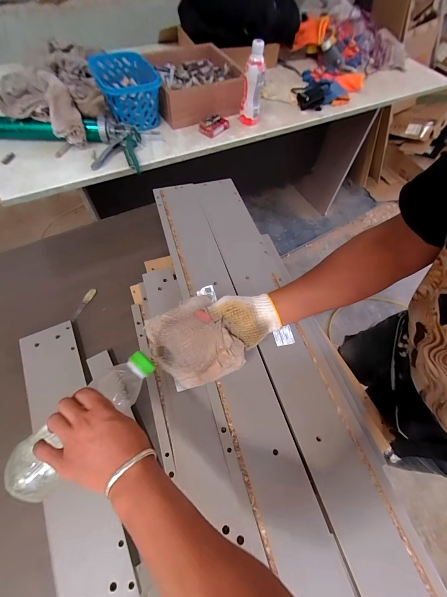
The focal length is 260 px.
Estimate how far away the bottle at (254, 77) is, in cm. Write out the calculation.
Edge pixels: (259, 39), (248, 125)
True size: about 27.6 cm
Apparent size = sqrt((259 - 248)^2 + (125 - 39)^2) = 87 px
Distance from the camera = focal length * true size / apparent size = 260 * 27.6 / 87 = 82.5 cm
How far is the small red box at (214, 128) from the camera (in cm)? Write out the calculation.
Edge pixels: (201, 133), (226, 119)
True size: about 9.5 cm
Apparent size = sqrt((226 - 201)^2 + (133 - 119)^2) = 29 px
Distance from the camera = focal length * true size / apparent size = 260 * 9.5 / 29 = 85.2 cm
